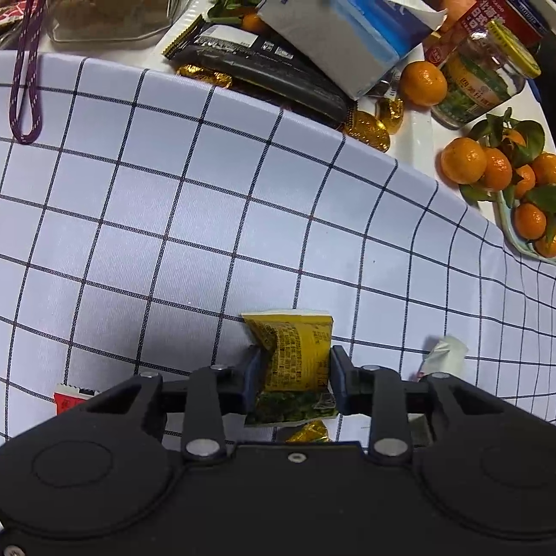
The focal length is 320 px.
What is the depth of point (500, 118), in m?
0.242
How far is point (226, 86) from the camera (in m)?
0.175
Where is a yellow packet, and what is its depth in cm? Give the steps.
Pixel: (296, 336)
Endpoints: (286, 309), (288, 390)
Span in pixels = √((288 - 286)² + (390 - 309)²) = 81 px
Actual span ≈ 4.0 cm
Distance from the camera = focal length × actual span / span in pixels = 320 × 4.0 / 81 = 15.8 cm
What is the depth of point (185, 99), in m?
0.146
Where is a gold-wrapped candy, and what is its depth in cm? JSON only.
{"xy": [388, 110], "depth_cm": 22.5}
